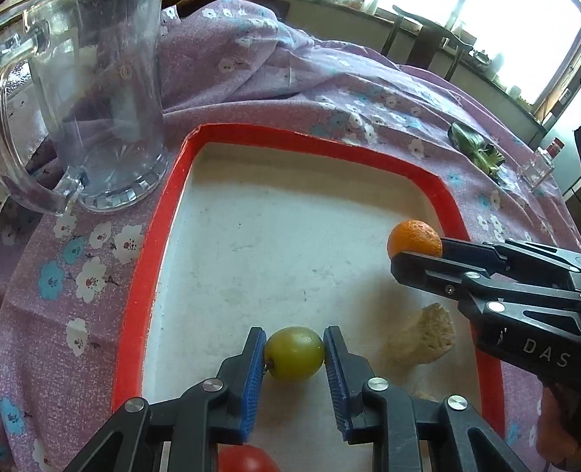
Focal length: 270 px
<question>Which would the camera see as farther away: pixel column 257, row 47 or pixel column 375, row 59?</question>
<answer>Pixel column 375, row 59</answer>
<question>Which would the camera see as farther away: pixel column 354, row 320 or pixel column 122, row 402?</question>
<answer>Pixel column 354, row 320</answer>
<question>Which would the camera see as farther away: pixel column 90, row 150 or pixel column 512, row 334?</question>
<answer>Pixel column 90, row 150</answer>
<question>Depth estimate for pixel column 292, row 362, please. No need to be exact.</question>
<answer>~99 millimetres</answer>
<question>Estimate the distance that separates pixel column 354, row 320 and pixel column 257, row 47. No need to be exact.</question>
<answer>~285 millimetres</answer>
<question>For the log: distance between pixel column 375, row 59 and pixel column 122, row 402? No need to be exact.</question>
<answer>~854 millimetres</answer>
